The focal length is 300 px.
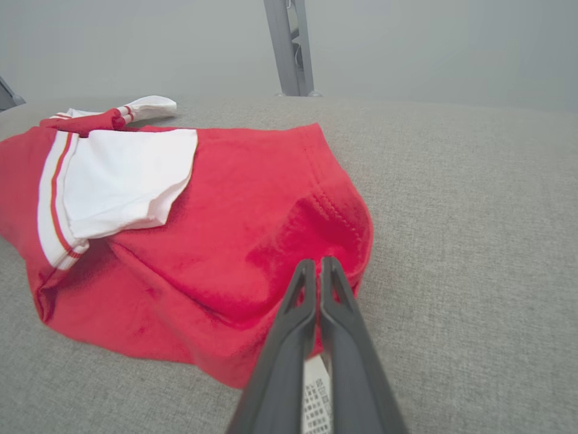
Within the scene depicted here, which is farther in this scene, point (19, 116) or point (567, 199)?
point (19, 116)

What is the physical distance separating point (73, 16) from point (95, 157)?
2.428 ft

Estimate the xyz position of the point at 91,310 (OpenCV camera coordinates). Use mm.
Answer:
(-110, 52, 169)

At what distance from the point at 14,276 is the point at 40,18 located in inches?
34.50

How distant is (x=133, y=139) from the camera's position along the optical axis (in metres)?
0.247

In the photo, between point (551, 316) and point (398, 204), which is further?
point (398, 204)

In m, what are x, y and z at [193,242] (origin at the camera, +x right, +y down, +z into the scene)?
(-0.056, 0.015, 0.179)

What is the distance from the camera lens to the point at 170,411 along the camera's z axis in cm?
12.9

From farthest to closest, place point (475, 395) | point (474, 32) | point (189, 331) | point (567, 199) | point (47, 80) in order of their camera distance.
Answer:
point (47, 80) > point (474, 32) > point (567, 199) > point (189, 331) > point (475, 395)

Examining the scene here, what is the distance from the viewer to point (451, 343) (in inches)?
4.94

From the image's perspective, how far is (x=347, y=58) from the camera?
1.851 ft

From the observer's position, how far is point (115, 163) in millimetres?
224

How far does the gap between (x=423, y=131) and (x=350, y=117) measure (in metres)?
0.071

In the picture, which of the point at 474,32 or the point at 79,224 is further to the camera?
the point at 474,32

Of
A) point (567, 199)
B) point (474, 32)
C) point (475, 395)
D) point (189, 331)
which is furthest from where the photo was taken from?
point (474, 32)

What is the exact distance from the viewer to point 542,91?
458mm

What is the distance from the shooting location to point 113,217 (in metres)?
0.178

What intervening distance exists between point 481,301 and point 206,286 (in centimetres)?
13.9

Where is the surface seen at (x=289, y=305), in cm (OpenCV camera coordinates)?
(0.0, 2.4, 7.8)

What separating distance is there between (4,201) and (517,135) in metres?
0.379

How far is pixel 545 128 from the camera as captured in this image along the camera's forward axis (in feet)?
0.769

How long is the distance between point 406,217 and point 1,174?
280 millimetres

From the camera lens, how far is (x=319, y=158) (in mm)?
211
